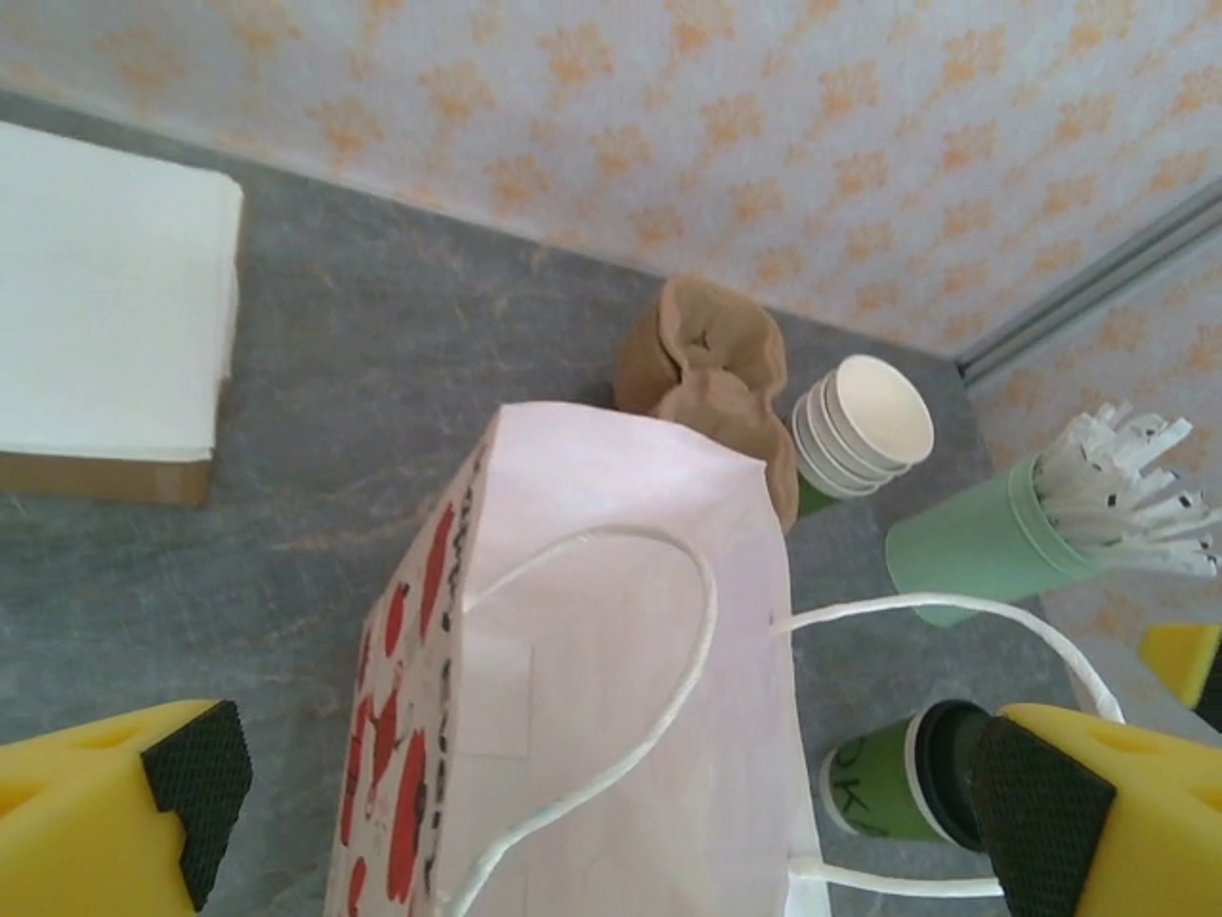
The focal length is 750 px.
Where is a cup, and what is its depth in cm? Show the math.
Location: (892, 782)
Opposite edges: (899, 837), (906, 718)
Size in the image = √((906 − 899)² + (837 − 718)²) = 119 px
Real size ≈ 7.8 cm
Depth = focal length × real size / size in the image = 750 × 7.8 / 119 = 49.2 cm
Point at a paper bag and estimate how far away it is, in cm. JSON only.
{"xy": [503, 692], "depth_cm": 47.0}
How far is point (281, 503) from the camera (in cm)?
46.9
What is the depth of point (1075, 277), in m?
0.831
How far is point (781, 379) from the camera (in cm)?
55.2
